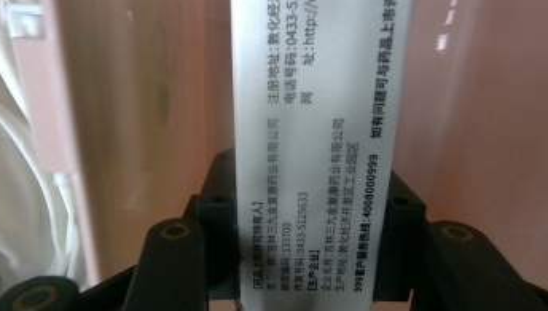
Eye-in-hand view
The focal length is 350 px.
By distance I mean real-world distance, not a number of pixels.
Estimate the distance that separates the spot at x=309, y=187 and the spot at x=395, y=228. Reply in plain English.
Around 0.023 m.
How much larger is the depth of the spot at x=204, y=5 than that of the spot at x=395, y=228? Reply in plain English.
Approximately 0.102 m.
Tell me which of the spot at x=77, y=150 and the spot at x=180, y=128 is more distant from the lens. Reply in plain English.
The spot at x=180, y=128 lies farther out.
Is the spot at x=376, y=176 nearer the camera than the spot at x=34, y=188 is?
yes
How far from the camera would you say the spot at x=309, y=187 is? Reply in plain English.
About 0.071 m from the camera.
